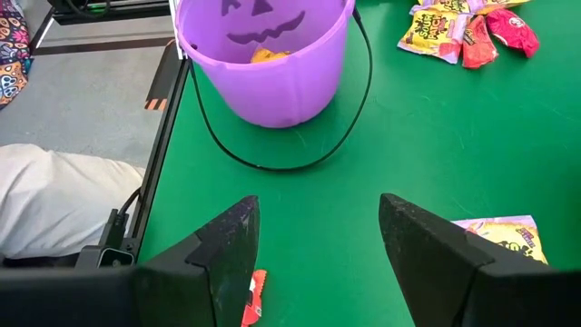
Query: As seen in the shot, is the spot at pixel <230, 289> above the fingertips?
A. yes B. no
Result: B. no
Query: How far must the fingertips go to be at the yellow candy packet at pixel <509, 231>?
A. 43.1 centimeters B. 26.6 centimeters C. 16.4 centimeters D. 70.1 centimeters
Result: B. 26.6 centimeters
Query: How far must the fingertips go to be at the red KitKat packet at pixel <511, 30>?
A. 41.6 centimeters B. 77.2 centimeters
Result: A. 41.6 centimeters
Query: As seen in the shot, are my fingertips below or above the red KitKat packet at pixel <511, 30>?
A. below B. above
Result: A. below
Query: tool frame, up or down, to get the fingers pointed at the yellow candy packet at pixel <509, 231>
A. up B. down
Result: B. down
